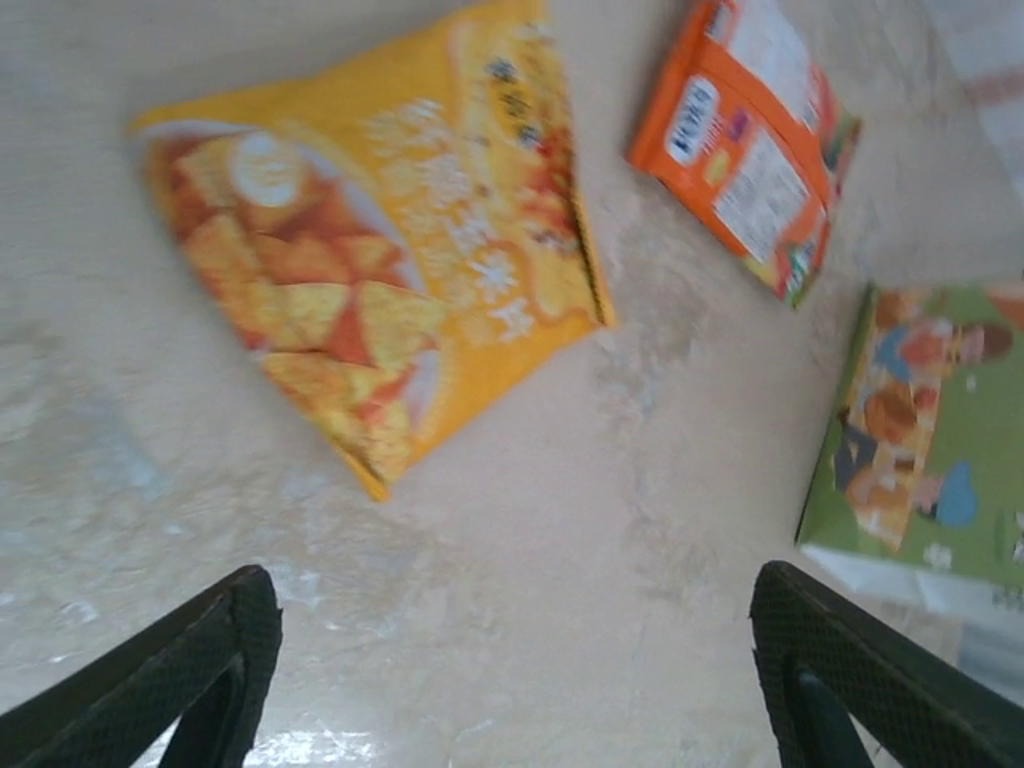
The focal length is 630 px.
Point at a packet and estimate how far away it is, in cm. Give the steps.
Location: (378, 216)
Edge pixels: (337, 67), (453, 432)
Apparent size = √((453 − 337)² + (432 − 67)²) = 383 px
True size ≈ 12.4 cm
Distance = focal length × true size ÷ apparent size = 630 × 12.4 ÷ 383 = 20.4 cm
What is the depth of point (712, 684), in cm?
36.0
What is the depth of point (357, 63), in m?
0.195
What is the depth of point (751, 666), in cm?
38.5
